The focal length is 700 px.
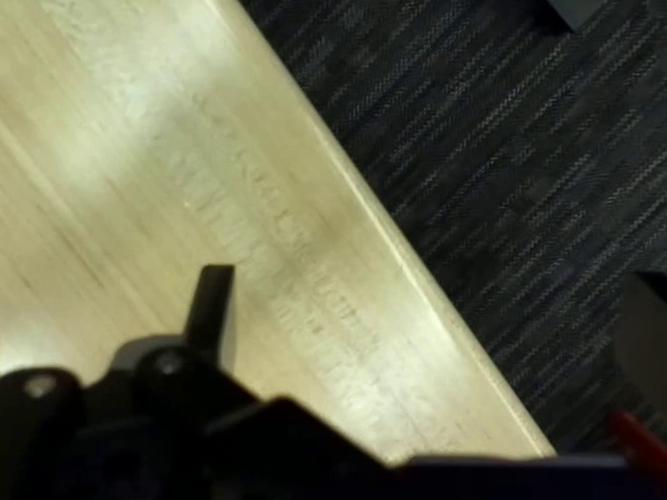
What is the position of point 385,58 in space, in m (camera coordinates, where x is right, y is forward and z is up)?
(0.086, 1.164, 0.321)

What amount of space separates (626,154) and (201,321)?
4.083 feet

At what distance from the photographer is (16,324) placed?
243 millimetres

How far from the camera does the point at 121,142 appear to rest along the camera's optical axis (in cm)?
23.1

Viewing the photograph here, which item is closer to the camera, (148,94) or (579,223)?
(148,94)

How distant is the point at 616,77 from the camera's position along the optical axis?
1210 mm

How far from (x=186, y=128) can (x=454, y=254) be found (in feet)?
3.44

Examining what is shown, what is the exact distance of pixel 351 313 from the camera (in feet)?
0.82

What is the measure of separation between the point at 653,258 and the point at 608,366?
210mm

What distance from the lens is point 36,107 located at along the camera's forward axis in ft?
0.74

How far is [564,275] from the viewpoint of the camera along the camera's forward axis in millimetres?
1271

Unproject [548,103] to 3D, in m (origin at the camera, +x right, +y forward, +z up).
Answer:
(0.365, 1.206, 0.251)

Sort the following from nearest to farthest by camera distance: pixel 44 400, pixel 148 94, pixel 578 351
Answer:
1. pixel 44 400
2. pixel 148 94
3. pixel 578 351

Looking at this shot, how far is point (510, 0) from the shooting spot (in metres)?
1.16

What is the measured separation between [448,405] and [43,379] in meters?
0.18

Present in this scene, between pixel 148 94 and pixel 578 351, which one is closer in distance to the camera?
pixel 148 94

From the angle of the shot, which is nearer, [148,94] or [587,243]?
[148,94]

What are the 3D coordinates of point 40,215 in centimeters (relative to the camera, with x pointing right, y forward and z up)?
(-9.9, 23.5, 1.2)

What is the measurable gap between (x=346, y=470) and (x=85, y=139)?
0.588 ft

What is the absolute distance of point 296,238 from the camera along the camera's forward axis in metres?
0.24

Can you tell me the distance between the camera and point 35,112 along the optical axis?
0.23m

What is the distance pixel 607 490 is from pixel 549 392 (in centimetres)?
129.1

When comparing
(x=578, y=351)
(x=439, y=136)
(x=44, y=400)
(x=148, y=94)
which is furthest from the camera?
(x=578, y=351)
